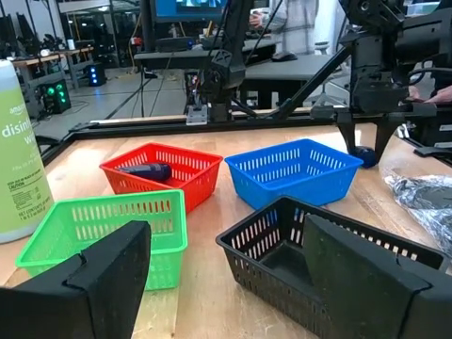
To align with the gripper, the red tray at <182, 158> must be shifted in the image frame to the right.
Since the green tray at <82, 219> won't move, the black tray at <262, 243> must go to the left in the image to meet it.
the black tray at <262, 243> is the destination; in depth from the camera, the red tray at <182, 158> goes closer
For the red tray at <182, 158> versus the black tray at <262, 243> in the camera frame, the vertical direction is up.
